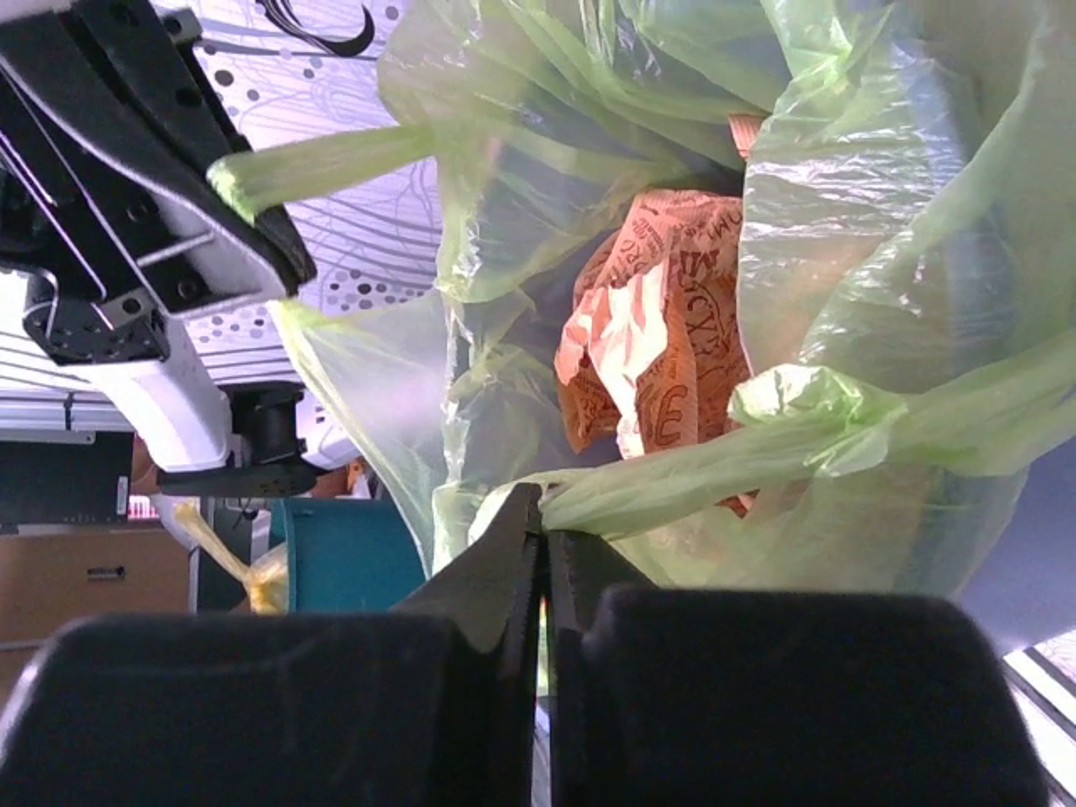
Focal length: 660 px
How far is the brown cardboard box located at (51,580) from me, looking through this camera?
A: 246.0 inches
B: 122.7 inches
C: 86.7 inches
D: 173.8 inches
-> B
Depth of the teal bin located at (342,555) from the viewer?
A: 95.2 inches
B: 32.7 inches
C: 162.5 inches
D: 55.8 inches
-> B
